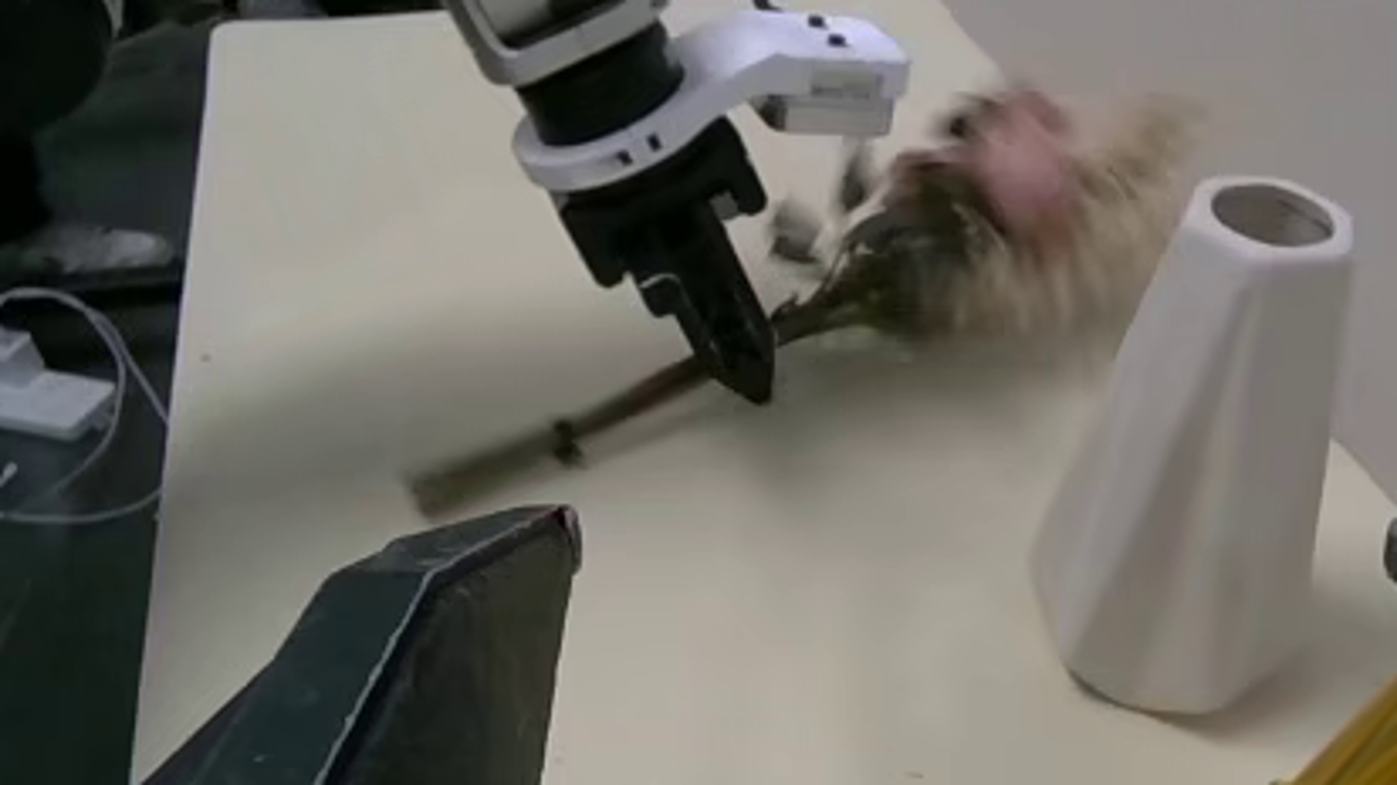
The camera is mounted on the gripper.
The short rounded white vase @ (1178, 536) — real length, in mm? ~140 millimetres
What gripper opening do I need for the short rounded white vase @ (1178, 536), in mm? ~59 millimetres
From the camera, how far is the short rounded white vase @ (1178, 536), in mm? ~333 millimetres
